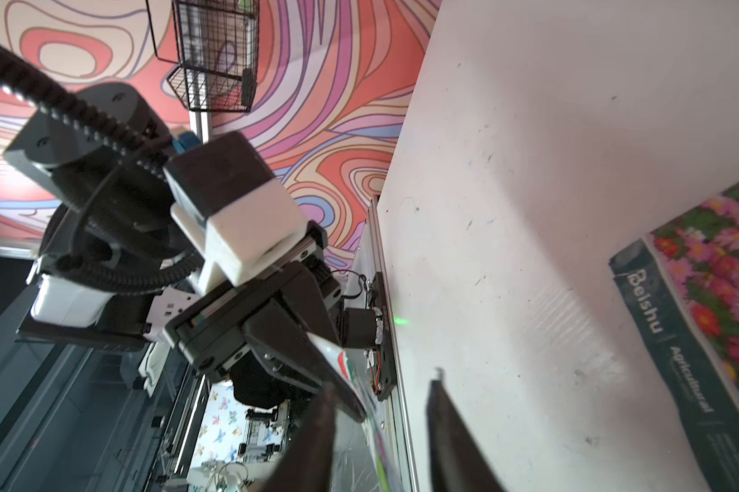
> From what the wrist cam shows, up or down to be dead-on the mixed-flower packet located at (725,282)?
up
> From this vantage point, how far off is the mixed-flower packet located at (725,282)? Report lengths in inches. Just the number.
4.8
> Is the gripper currently to the right of the mixed-flower packet located at (725,282), so that it must move left?
No.
